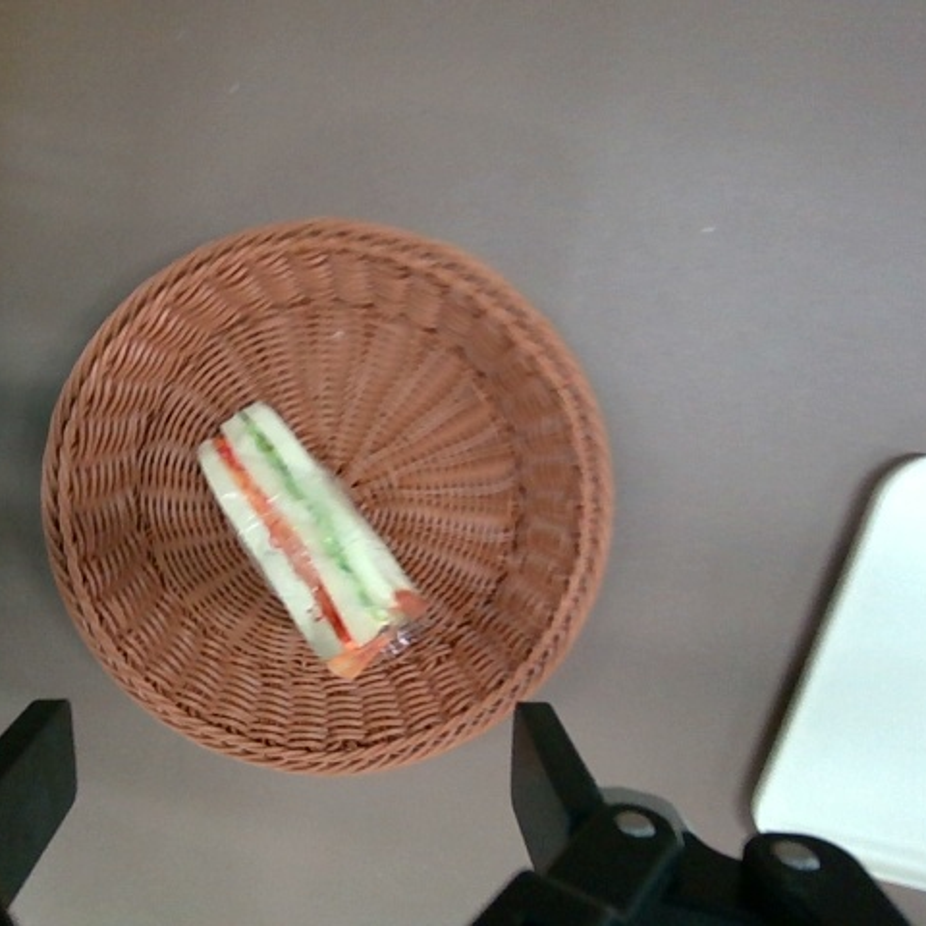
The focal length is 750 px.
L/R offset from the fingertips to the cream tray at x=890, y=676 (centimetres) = 33.8 to the right
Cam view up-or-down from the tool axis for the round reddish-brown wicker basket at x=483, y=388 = up
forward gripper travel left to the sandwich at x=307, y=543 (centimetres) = 18.4
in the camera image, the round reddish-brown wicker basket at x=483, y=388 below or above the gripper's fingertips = above
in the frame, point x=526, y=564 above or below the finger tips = above
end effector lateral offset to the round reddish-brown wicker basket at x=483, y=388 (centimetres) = 8.4 to the right
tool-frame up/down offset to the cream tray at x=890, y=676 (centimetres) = 11.7 down
